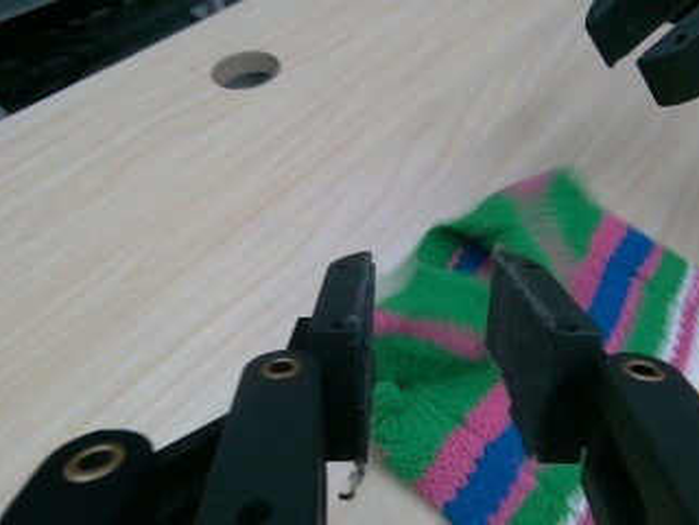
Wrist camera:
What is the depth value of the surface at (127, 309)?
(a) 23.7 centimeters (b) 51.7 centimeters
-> a
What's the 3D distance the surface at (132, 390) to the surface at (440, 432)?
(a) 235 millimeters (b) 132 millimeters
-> b
